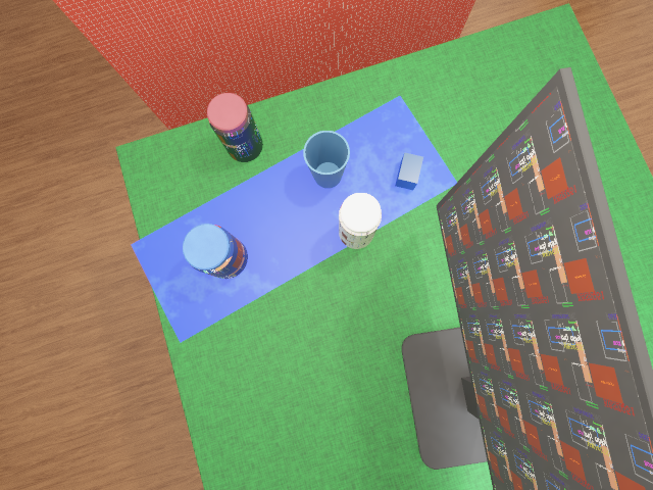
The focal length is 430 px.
I'd like the distance from the camera to the cup located at (327, 157). -> Relative to the camera, the cup located at (327, 157) sits at a depth of 776 mm.
In three-dimensional space, how far apart are the cup located at (327, 157) and the monitor located at (536, 319)? -> distance from the cup located at (327, 157) to the monitor located at (536, 319) is roughly 485 mm
Please tell me the depth of the surface at (510, 204) as seen from the camera. -> The distance between the lens and the surface at (510, 204) is 411 mm.
What's the depth of the surface at (336, 183) in this frame? -> The camera is separated from the surface at (336, 183) by 766 mm.
